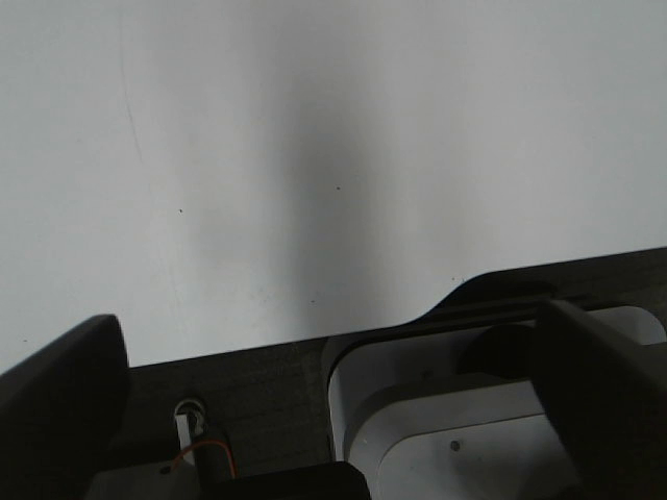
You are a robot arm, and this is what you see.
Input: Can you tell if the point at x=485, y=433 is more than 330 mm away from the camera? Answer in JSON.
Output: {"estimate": true}
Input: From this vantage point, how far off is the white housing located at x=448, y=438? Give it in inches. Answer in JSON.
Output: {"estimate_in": 19.8}
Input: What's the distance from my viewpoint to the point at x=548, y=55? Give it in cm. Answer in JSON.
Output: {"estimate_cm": 31.0}
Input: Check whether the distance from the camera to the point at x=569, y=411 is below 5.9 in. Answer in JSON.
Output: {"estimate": true}
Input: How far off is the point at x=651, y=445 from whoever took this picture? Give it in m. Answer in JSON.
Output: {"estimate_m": 0.082}
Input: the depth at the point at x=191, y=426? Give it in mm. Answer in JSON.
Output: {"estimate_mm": 1080}
